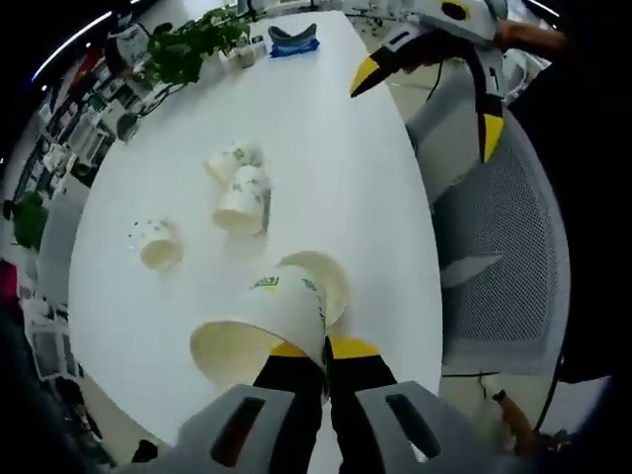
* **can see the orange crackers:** No
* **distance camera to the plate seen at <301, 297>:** No plate visible
* **farther of the paper cup seen at <266, 318> and pixel <185, 254>:** Pixel <185, 254>
* **pixel <299, 94> distance to camera:** 41.0 cm
